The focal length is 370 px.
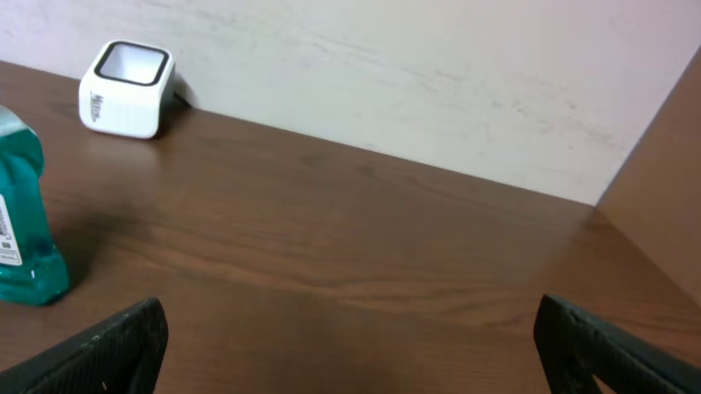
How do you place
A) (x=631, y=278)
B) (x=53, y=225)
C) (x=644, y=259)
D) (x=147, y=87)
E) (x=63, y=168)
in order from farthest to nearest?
(x=644, y=259) → (x=631, y=278) → (x=147, y=87) → (x=63, y=168) → (x=53, y=225)

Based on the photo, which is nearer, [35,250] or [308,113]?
[35,250]

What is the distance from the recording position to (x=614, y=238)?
0.589 m

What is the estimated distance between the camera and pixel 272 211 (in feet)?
1.331

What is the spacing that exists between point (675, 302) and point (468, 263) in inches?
11.75

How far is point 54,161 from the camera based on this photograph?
37.7 centimetres

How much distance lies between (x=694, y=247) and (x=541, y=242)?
0.207 m

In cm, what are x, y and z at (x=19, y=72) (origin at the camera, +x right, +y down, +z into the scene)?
(-48.0, -18.1, 52.1)

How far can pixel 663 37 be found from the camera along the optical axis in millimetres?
538

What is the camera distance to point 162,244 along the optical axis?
321 millimetres

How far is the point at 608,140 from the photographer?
24.30 inches

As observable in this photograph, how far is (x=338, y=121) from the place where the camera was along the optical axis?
590 millimetres

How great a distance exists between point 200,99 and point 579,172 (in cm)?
65.5

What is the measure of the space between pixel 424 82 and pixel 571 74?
0.746ft

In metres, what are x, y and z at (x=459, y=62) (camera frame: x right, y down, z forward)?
(0.163, -0.202, 0.548)

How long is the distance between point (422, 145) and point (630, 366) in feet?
1.856

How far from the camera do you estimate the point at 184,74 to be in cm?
54.7

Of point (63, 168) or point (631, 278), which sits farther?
point (631, 278)

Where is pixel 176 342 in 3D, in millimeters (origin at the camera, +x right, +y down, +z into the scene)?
(-120, 101, 250)

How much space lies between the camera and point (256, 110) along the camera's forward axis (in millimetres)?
579

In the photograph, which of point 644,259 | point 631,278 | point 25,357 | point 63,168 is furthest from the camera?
point 644,259

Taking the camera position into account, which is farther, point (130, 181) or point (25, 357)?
point (130, 181)

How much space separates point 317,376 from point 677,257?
56.0 cm
